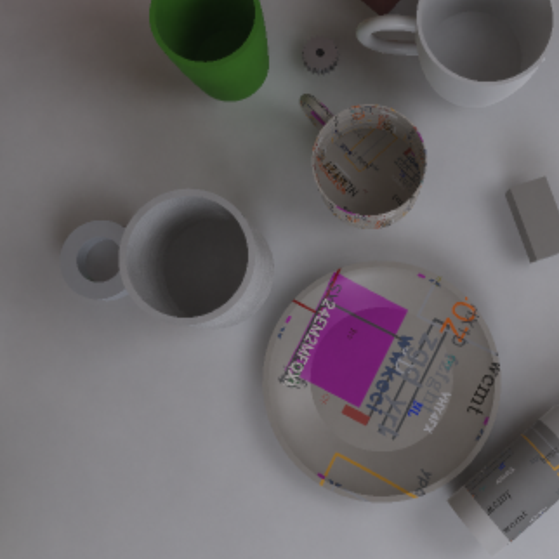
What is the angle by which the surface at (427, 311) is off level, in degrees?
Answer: 23 deg
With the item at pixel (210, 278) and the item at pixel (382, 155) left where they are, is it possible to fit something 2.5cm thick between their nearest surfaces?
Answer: yes
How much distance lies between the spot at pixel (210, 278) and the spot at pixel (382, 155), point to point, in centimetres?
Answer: 15.1cm
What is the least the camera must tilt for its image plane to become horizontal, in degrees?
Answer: 8 deg
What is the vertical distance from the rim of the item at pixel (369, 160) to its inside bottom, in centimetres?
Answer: 5.6cm
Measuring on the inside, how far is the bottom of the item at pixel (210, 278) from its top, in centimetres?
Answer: 9.6cm
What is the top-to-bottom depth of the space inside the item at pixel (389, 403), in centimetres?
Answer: 1.5cm
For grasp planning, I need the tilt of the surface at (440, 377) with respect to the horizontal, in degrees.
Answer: 0 deg
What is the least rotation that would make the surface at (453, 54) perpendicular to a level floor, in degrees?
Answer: 90 deg
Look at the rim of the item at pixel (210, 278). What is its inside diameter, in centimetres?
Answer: 7.4cm
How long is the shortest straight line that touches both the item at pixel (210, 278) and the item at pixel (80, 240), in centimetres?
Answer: 1.0cm
